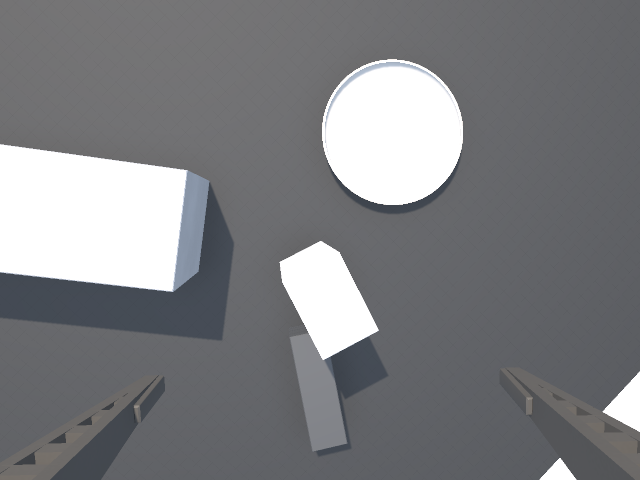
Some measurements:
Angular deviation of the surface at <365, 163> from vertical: 90°
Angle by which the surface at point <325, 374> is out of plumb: 90°
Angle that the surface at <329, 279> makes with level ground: 0°
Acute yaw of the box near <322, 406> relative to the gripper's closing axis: 81°
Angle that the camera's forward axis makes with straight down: 7°
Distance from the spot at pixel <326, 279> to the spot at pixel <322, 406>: 192 mm
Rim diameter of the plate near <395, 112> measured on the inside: 154 mm
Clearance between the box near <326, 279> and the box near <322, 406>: 5 mm
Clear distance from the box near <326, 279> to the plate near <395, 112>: 64 mm
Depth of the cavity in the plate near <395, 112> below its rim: 16 mm
